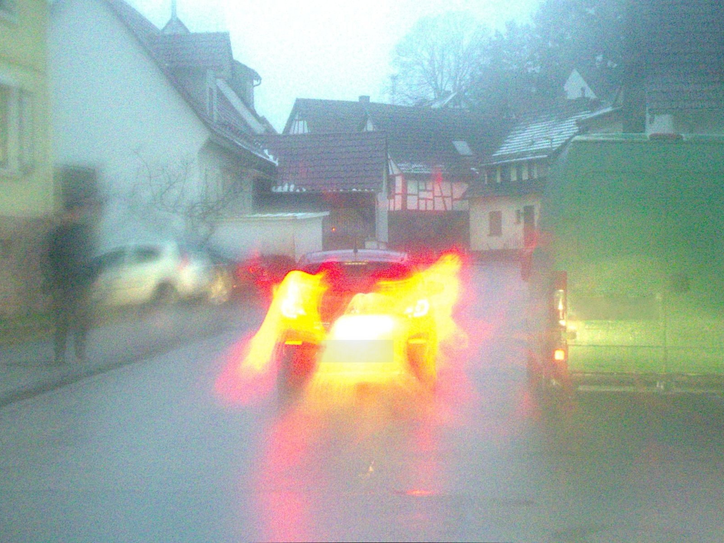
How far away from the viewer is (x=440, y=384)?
48.3 feet

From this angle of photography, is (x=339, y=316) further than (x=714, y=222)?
Yes

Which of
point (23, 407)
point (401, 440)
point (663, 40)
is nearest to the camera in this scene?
point (401, 440)

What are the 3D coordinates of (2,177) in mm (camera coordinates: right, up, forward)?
(-6313, 1636, 27259)

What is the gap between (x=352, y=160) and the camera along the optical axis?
5971 centimetres

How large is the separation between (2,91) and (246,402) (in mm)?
14134

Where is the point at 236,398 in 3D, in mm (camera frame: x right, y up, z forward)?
(-1197, -1203, 14797)

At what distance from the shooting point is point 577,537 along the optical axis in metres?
8.14

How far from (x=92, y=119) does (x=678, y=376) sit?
36.3 metres

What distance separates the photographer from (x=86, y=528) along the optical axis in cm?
831

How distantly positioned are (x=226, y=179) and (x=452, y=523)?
1646 inches

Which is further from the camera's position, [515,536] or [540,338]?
[540,338]

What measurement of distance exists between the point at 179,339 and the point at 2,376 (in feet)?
23.5

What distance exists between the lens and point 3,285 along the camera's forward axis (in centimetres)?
2727

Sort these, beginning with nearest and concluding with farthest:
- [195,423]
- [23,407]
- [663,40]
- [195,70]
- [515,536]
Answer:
[515,536]
[195,423]
[23,407]
[663,40]
[195,70]

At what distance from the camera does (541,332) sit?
42.4 ft

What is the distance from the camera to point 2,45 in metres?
27.3

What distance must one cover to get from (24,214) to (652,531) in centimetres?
2134

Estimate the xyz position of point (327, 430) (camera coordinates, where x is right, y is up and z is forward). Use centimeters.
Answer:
(-33, -150, 1475)

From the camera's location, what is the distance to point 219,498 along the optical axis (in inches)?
370

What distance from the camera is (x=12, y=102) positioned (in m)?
28.4

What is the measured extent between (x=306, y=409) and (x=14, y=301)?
14.1 metres

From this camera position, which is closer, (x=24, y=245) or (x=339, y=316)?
(x=339, y=316)
